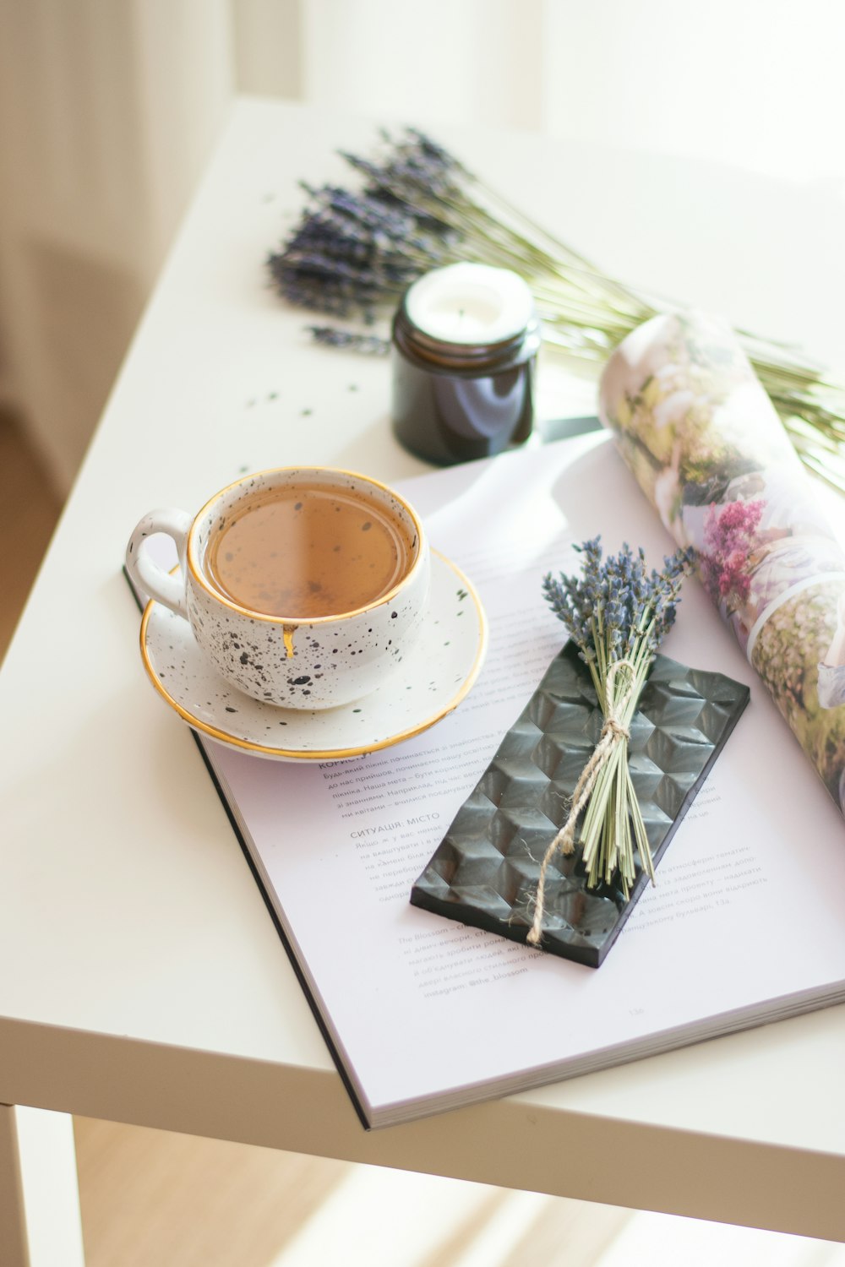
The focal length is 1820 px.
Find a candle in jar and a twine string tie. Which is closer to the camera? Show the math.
Candle in jar: at (464, 362), depth ~ 78.5 cm
Twine string tie: at (586, 782), depth ~ 65.6 cm
Comparison: 65.6 < 78.5
Closer to the camera: twine string tie
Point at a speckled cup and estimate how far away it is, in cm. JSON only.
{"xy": [286, 638], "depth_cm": 63.6}
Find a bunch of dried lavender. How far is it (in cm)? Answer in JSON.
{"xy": [619, 678], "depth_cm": 68.9}
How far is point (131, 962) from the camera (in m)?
0.628
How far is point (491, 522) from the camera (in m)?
0.782
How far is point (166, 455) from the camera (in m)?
0.826
